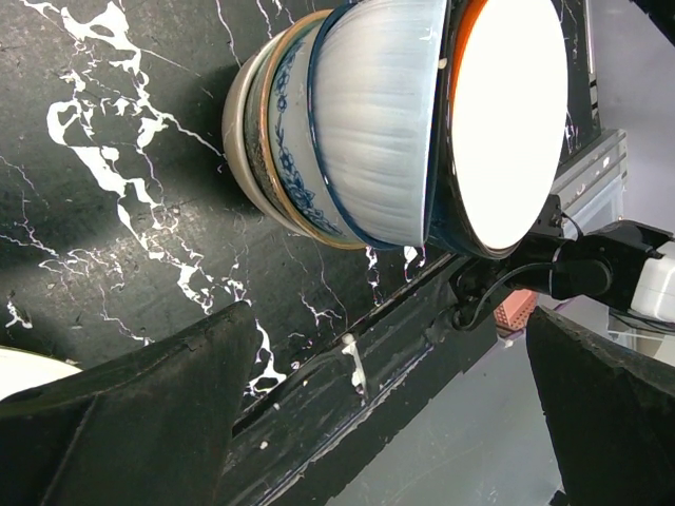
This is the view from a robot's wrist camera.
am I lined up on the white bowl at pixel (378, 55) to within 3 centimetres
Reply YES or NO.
NO

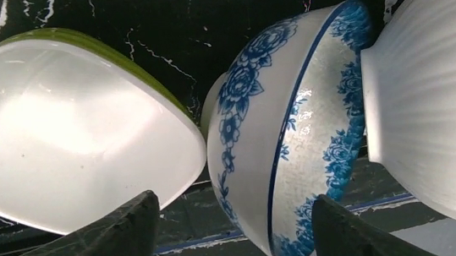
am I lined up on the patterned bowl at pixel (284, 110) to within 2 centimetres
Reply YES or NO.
NO

